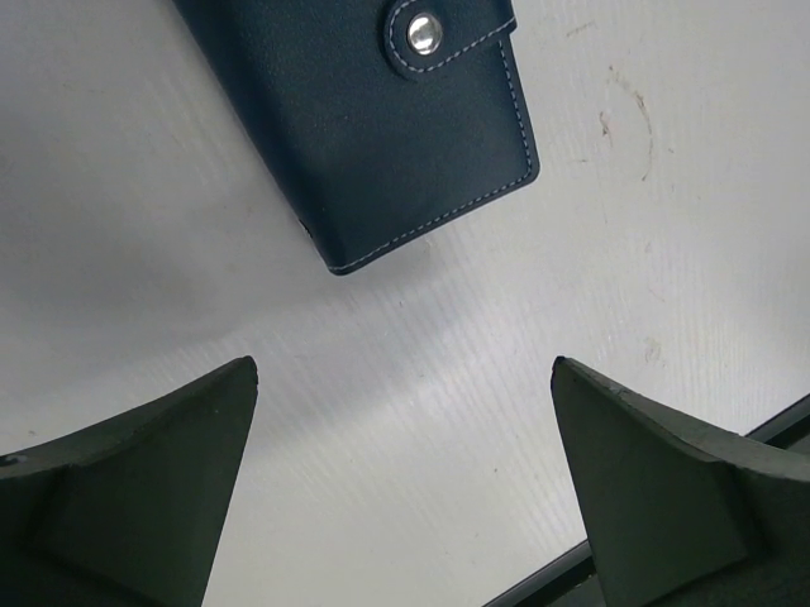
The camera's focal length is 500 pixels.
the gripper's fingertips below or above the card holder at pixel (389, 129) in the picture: below
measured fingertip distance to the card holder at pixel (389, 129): 7 centimeters
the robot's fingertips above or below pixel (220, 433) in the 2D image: above
